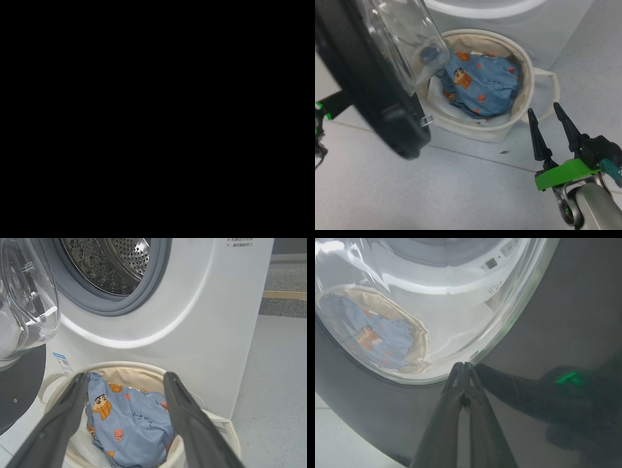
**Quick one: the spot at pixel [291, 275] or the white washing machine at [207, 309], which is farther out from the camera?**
the spot at pixel [291, 275]

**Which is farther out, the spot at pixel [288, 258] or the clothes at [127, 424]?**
The more distant is the spot at pixel [288, 258].

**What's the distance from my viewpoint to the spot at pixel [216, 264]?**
The depth is 29.3 cm.

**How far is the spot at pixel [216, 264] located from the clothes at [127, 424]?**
It comes to 30.8 cm.

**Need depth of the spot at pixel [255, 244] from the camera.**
About 26.3 cm from the camera.

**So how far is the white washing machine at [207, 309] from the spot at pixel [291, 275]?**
Looks like 94.0 cm.

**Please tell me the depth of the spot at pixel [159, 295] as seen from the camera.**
The depth is 38.6 cm.

